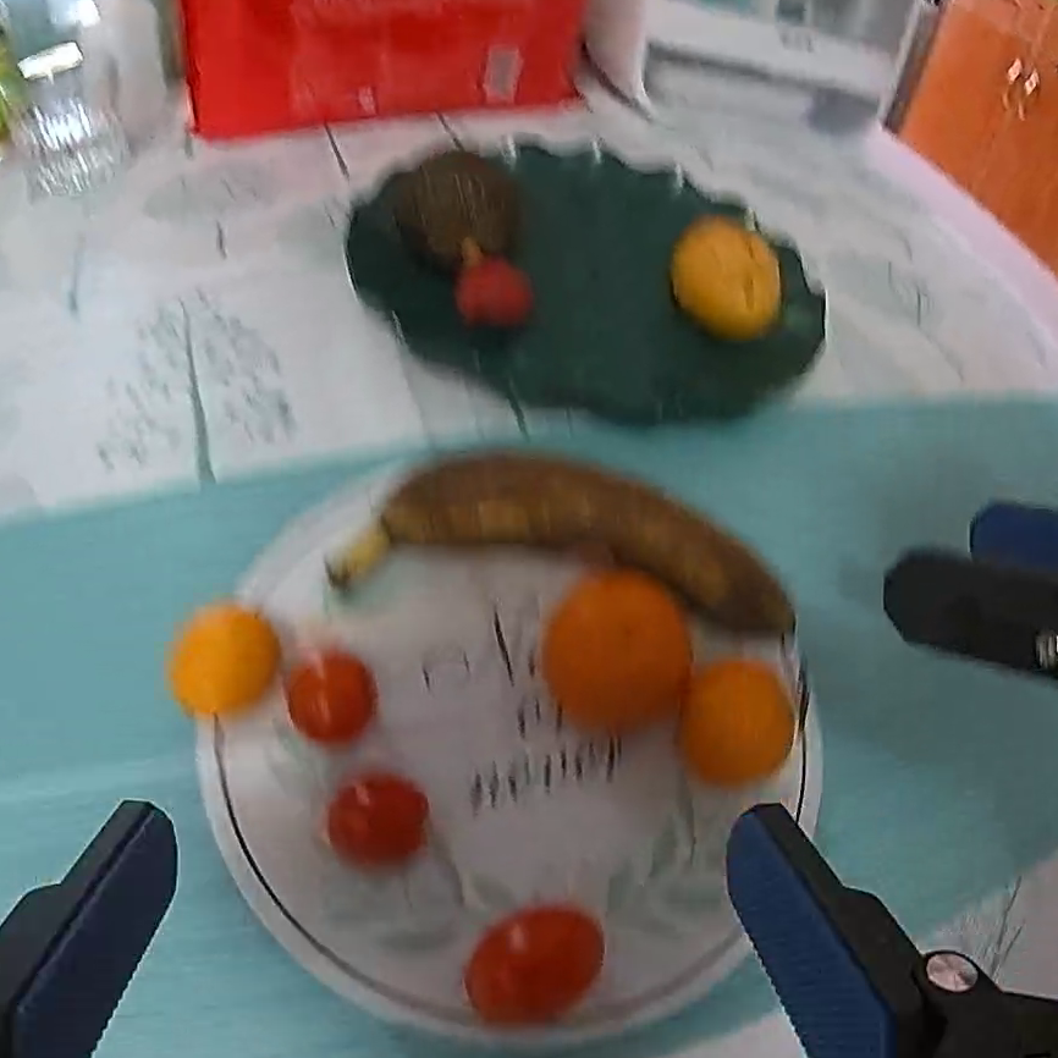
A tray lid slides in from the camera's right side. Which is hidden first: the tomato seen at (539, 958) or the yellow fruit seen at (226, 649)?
The tomato.
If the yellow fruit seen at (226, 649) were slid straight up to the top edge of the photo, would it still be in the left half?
Yes.
